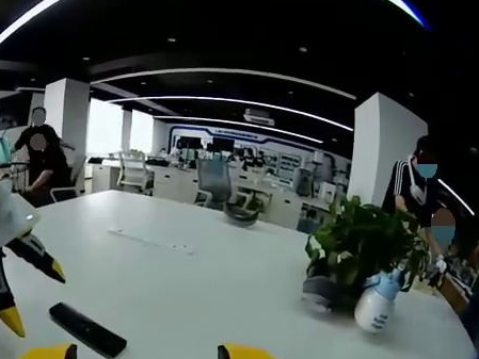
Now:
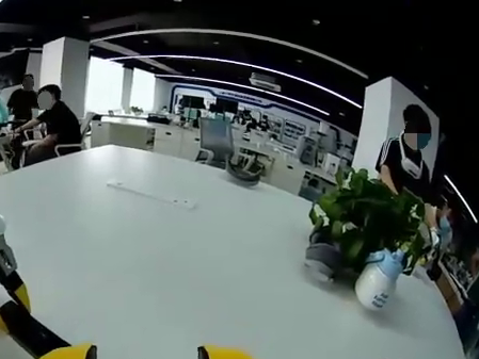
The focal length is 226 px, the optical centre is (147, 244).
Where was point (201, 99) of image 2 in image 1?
[198, 139]
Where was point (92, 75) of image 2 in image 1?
[92, 117]
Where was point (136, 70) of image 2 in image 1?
[134, 112]
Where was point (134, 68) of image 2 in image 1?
[133, 110]
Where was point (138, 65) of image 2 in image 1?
[136, 107]
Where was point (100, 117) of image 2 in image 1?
[101, 160]
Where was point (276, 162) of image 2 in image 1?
[274, 197]
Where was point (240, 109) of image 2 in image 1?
[236, 146]
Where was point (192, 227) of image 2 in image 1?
[190, 271]
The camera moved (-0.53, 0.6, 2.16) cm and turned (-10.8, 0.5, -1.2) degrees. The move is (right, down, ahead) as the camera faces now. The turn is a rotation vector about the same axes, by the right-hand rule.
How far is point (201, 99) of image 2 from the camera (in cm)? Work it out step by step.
In image 1: (198, 139)
Lens distortion: too large to triangulate
Estimated depth ≈ 446.9 cm
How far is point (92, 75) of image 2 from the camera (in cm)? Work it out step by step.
In image 1: (92, 117)
Lens distortion: too large to triangulate
Estimated depth ≈ 397.6 cm
